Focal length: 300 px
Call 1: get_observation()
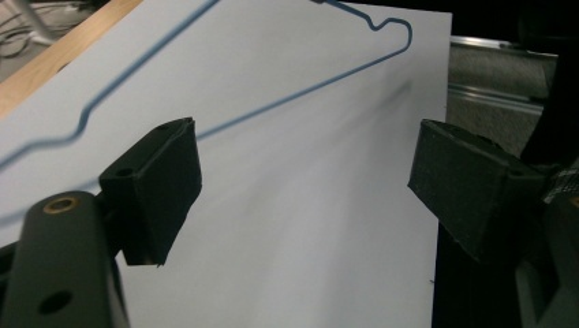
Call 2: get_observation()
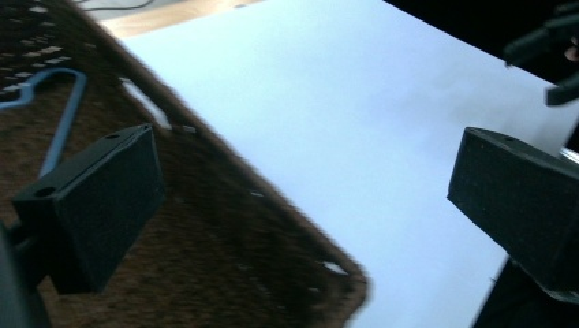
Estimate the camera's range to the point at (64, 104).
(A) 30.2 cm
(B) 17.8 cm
(A) 30.2 cm
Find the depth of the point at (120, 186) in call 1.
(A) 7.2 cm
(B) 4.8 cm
(A) 7.2 cm
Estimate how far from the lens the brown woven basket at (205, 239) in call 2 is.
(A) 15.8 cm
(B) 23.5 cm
(B) 23.5 cm
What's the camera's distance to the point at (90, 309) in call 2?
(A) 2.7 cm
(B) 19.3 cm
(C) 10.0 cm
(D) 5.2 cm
(B) 19.3 cm
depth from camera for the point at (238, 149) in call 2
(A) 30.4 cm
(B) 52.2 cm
(A) 30.4 cm
